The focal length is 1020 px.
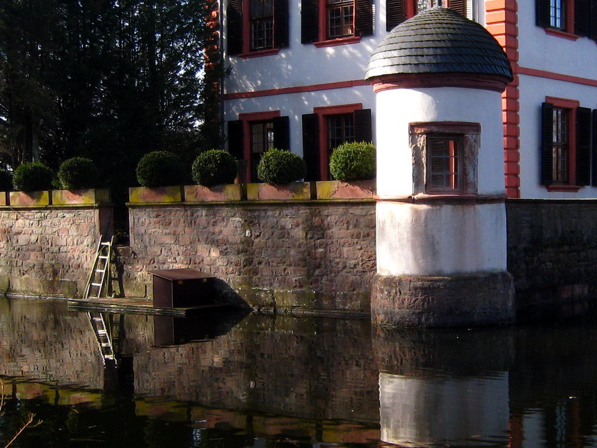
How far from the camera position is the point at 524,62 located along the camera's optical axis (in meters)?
18.9

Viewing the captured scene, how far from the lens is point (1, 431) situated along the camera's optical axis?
29.4ft

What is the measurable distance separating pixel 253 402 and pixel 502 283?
6151 mm

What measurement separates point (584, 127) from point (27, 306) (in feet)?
38.0

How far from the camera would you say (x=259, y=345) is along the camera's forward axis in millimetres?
13712

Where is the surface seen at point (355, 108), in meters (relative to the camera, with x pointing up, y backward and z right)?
(2.36, -20.94, 1.18)

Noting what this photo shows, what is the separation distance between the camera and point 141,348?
13.9 meters

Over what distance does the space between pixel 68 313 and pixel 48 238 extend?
3.14 meters

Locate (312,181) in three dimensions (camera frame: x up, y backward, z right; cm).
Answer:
(77, -1862, 27)

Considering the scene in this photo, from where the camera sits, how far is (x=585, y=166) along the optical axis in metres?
20.5

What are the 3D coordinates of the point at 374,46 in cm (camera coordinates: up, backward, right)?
(360, -2064, 155)

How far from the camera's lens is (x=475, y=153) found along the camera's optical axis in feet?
48.4

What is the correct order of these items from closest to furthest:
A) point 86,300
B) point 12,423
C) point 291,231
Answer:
1. point 12,423
2. point 291,231
3. point 86,300

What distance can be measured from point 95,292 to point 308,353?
8420 mm

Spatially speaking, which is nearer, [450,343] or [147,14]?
[450,343]

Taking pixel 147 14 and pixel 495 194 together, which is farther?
pixel 147 14

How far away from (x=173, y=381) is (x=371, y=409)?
2.78 metres

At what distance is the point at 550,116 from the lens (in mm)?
19417

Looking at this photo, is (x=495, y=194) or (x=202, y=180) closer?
(x=495, y=194)

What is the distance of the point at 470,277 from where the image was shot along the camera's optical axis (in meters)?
14.5

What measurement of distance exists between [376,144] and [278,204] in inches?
108

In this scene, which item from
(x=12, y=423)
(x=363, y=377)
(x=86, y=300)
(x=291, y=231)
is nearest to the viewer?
(x=12, y=423)

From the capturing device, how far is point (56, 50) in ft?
75.3
